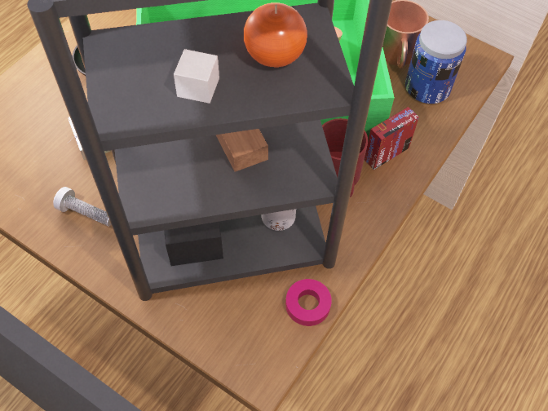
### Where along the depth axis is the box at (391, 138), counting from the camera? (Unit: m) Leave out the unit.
1.068

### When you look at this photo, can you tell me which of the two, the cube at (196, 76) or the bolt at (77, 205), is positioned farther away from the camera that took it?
bolt

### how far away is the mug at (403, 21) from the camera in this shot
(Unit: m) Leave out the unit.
1.258

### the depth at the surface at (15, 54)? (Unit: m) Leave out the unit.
2.148

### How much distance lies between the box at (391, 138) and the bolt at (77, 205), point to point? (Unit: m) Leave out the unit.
0.499

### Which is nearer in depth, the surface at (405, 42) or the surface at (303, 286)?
surface at (303, 286)

